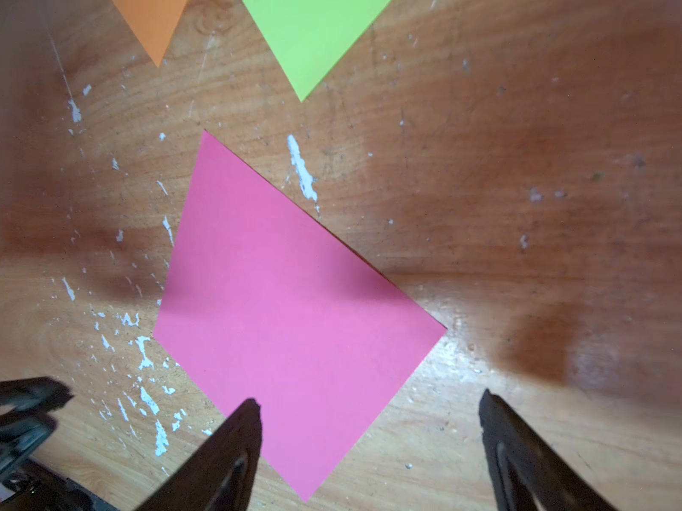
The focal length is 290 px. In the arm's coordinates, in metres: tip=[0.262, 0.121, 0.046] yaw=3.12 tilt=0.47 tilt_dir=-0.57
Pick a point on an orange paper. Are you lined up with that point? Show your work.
Orange paper: at (151, 16)
Going straight down, the gripper lands at: (404, 356)
Offset right in the image: about -0.134 m
Offset up in the image: about 0.143 m
Image right, in the arm's axes = (cos(yaw), sin(yaw)) = (cos(3.12), sin(3.12)) = (-1.000, 0.022)
Image up, in the arm's axes = (-sin(yaw), cos(yaw)) = (-0.022, -1.000)
Move = offset right * image right + offset up * image up = -0.134 * (-1.000, 0.022) + 0.143 * (-0.022, -1.000) = (0.131, -0.146) m
New position = tip + move = (0.262, 0.121) + (0.131, -0.146) = (0.393, -0.025) m
Distance to move = sqrt(0.131^2 + (-0.146)^2) = 0.196 m
Lined up (within 0.02 m)? 0.196 >= 0.02, so no
